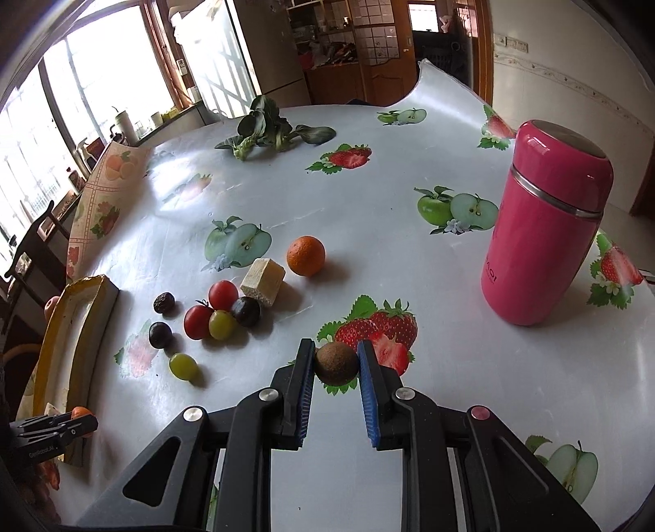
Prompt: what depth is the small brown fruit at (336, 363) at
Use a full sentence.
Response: The camera is separated from the small brown fruit at (336, 363) by 4.1 inches.

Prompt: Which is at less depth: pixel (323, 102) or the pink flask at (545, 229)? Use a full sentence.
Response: In the comparison between pixel (323, 102) and the pink flask at (545, 229), the closer to the camera is the pink flask at (545, 229).

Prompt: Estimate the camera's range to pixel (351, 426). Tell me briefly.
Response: Looking through the camera, pixel (351, 426) is about 5.6 inches away.

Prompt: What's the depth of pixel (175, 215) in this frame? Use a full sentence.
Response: Relative to the camera, pixel (175, 215) sits at a depth of 12.7 inches.

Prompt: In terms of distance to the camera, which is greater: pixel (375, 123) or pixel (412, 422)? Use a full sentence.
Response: Checking pixel (375, 123) against pixel (412, 422), the farther from the camera turns out to be pixel (375, 123).

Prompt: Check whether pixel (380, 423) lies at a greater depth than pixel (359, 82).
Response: No

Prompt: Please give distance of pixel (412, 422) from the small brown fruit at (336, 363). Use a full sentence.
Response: Going straight from pixel (412, 422) to the small brown fruit at (336, 363) covers 1.8 inches.

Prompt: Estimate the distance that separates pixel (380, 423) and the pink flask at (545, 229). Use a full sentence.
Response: The pink flask at (545, 229) lies at a distance from pixel (380, 423) of about 4.8 inches.

